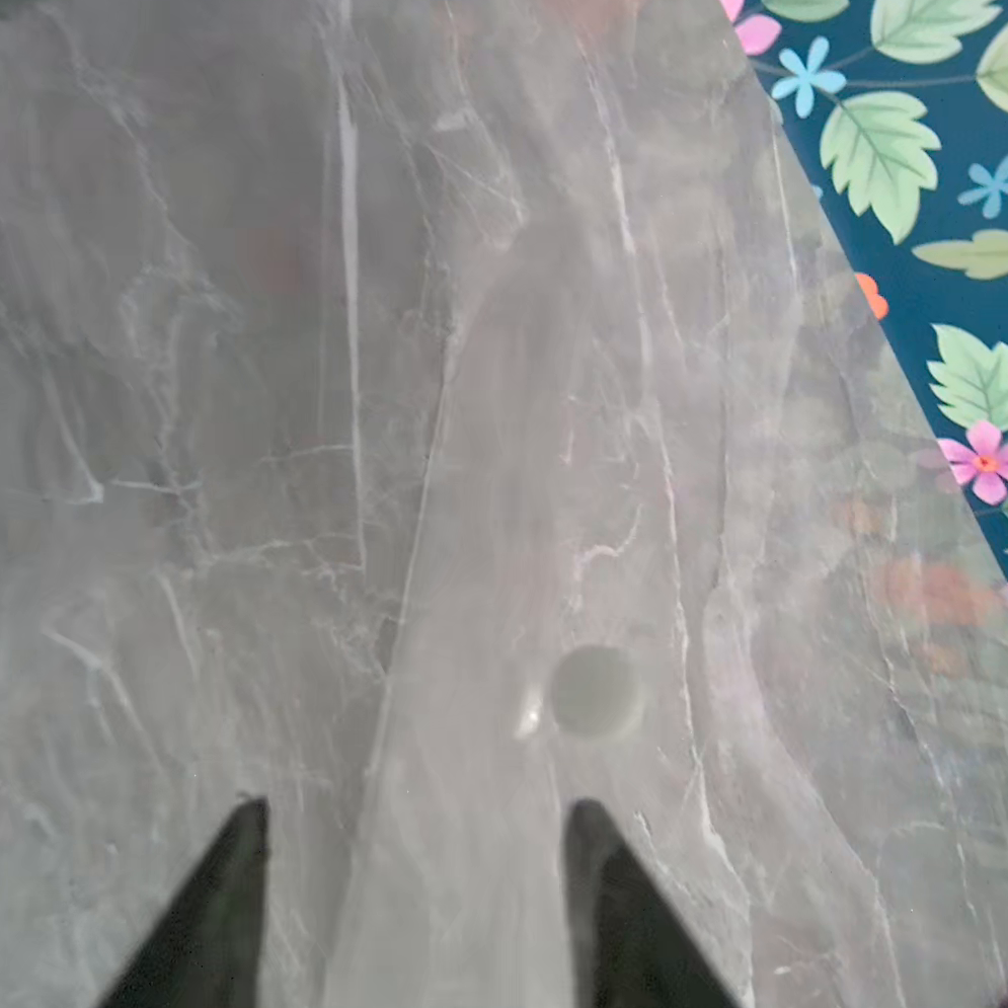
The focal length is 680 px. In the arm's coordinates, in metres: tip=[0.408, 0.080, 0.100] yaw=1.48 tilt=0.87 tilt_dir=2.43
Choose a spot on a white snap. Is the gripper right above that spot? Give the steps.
White snap: pixel (589, 692)
Going straight down, the gripper lands at: (227, 733)
Error right in the image ≈ 0.123 m
Error up in the image ≈ 0.000 m
Image right, in the arm's axes = (cos(yaw), sin(yaw)) = (cos(1.48), sin(1.48)) = (0.091, 0.996)
Image up, in the arm's axes = (-sin(yaw), cos(yaw)) = (-0.996, 0.091)
Move = error right · image right + error up · image up = 0.123 · (0.091, 0.996) + 0.000 · (-0.996, 0.091) = (0.011, 0.123) m
New position = tip + move = (0.408, 0.080) + (0.011, 0.123) = (0.419, 0.203) m
Distance to move = √(0.011² + 0.123²) = 0.123 m
Lined up (within 0.02 m)? 0.123 ≥ 0.02, so no
